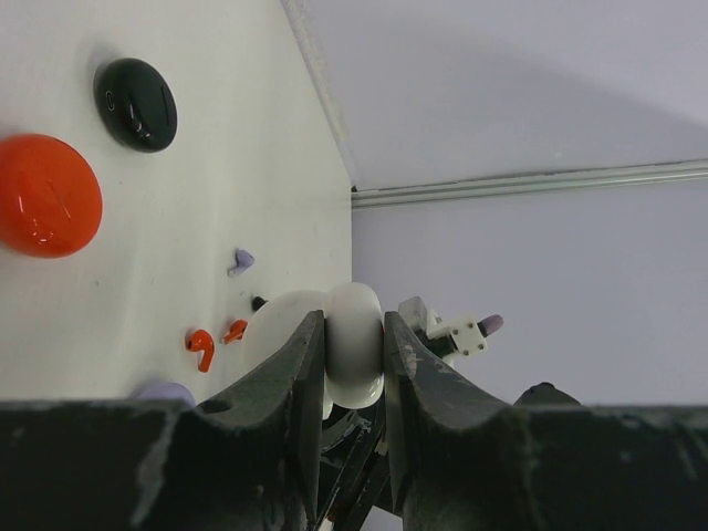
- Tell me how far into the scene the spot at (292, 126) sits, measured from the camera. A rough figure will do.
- 22 in
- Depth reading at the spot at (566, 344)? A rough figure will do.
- 33 in
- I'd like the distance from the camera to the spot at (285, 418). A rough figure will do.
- 3 in
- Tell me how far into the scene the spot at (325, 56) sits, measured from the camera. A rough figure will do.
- 25 in
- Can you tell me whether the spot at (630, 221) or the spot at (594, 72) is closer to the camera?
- The spot at (594, 72)
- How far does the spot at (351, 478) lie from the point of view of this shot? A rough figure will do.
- 10 in
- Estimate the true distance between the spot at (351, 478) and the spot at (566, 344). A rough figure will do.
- 28 in
